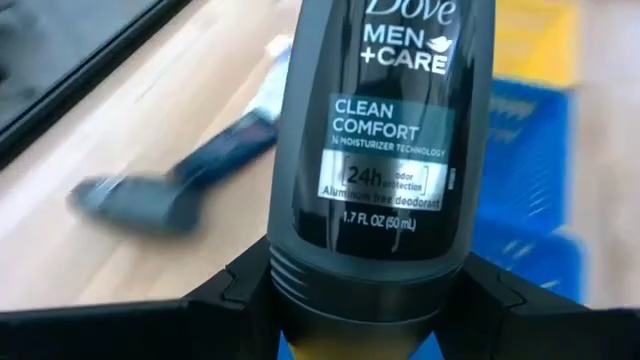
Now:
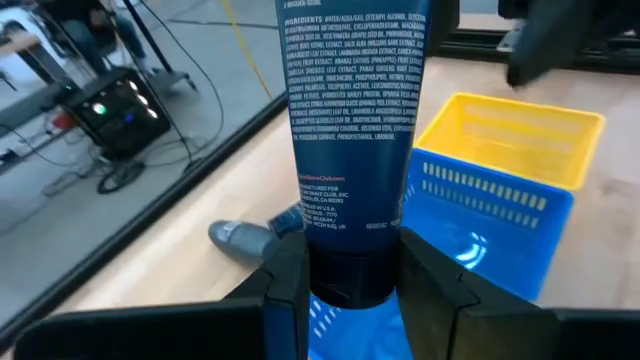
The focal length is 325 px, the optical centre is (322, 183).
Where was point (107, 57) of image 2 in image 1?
out of view
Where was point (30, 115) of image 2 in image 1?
out of view
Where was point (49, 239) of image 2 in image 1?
out of view
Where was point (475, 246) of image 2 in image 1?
hidden
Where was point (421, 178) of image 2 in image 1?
hidden
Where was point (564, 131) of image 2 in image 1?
[527, 28]
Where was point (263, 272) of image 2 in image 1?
on the gripper
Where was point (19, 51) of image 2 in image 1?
out of view
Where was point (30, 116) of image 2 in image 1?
out of view
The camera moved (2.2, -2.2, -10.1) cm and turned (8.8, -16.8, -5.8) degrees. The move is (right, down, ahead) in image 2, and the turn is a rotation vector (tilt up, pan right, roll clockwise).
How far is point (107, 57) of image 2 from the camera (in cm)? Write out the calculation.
Same point in image 1: out of view, so can't triangulate
Depth by eye ≈ 256.7 cm
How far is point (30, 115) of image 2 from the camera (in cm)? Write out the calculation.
Same point in image 1: out of view, so can't triangulate
Depth by eye ≈ 212.4 cm
